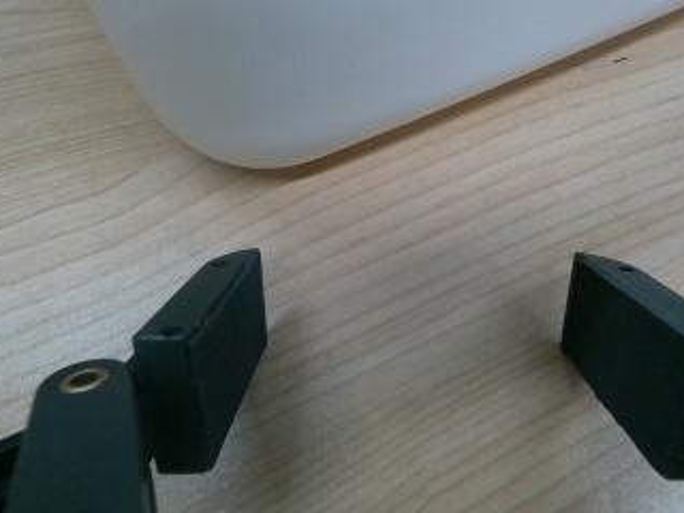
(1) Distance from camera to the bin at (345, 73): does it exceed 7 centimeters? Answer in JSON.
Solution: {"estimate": true}
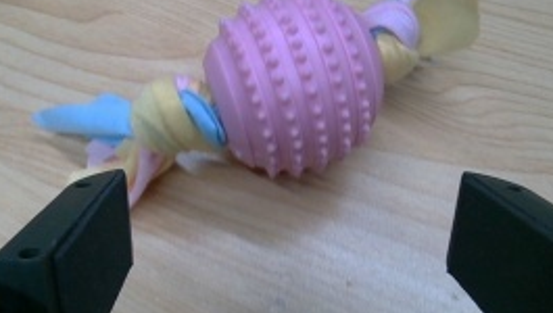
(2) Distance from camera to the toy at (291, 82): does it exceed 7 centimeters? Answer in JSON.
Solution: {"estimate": true}
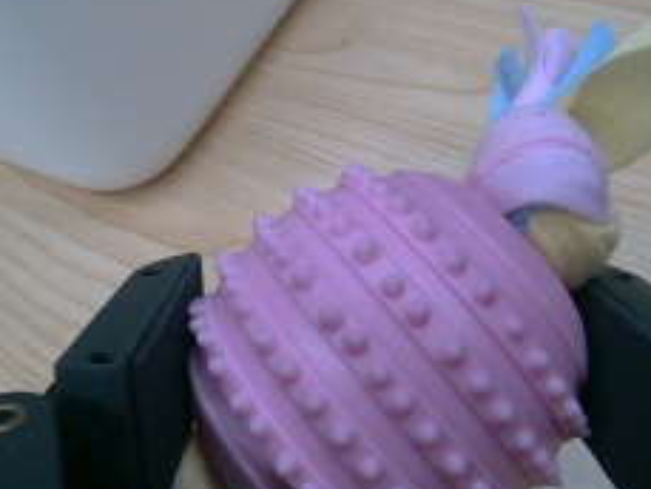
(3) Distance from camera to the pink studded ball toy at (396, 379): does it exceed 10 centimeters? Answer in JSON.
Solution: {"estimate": false}
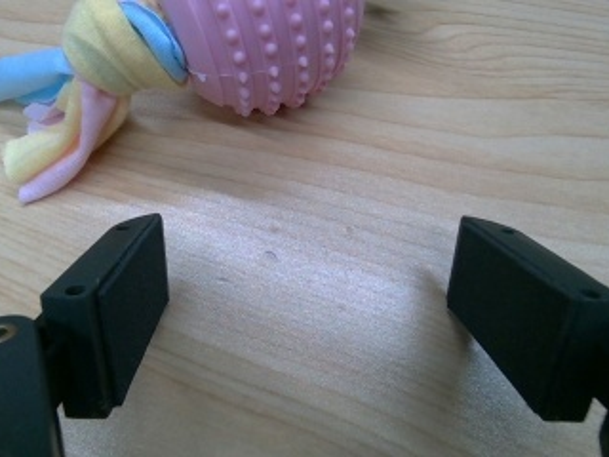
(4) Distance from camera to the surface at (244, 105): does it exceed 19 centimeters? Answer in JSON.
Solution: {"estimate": false}
